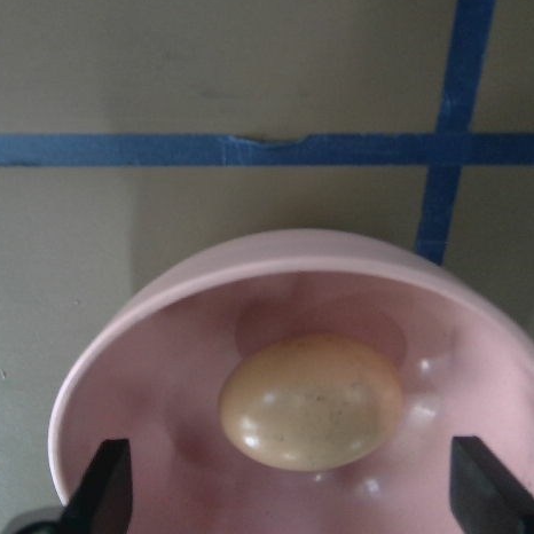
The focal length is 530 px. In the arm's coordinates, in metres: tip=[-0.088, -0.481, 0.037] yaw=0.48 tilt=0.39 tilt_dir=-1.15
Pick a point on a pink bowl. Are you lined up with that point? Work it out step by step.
Pink bowl: at (144, 384)
Going straight down, the gripper lands at: (285, 431)
Gap right in the image ≈ -0.045 m
Gap up in the image ≈ 0.010 m
Image right, in the arm's axes = (cos(yaw), sin(yaw)) = (cos(0.48), sin(0.48)) = (0.887, 0.462)
Image up, in the arm's axes = (-sin(yaw), cos(yaw)) = (-0.462, 0.887)
Move = gap right × image right + gap up × image up = -0.045 × (0.887, 0.462) + 0.010 × (-0.462, 0.887) = (-0.045, -0.012) m
Target = tip + move = (-0.088, -0.481) + (-0.045, -0.012) = (-0.133, -0.493) m
Length of the move = √((-0.045)² + (-0.012)²) = 0.047 m
Lined up (within 0.02 m)? 0.047 ≥ 0.02, so no
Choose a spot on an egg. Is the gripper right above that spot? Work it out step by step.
Egg: at (313, 401)
Going straight down, the gripper lands at: (285, 431)
Gap right in the image ≈ 0.009 m
Gap up in the image ≈ 0.010 m
Image right, in the arm's axes = (cos(yaw), sin(yaw)) = (cos(0.48), sin(0.48)) = (0.887, 0.462)
Image up, in the arm's axes = (-sin(yaw), cos(yaw)) = (-0.462, 0.887)
Move = gap right × image right + gap up × image up = 0.009 × (0.887, 0.462) + 0.010 × (-0.462, 0.887) = (0.003, 0.013) m
Target = tip + move = (-0.088, -0.481) + (0.003, 0.013) = (-0.085, -0.468) m
Length of the move = √(0.003² + 0.013²) = 0.013 m
Lined up (within 0.02 m)? 0.013 < 0.02, so yes
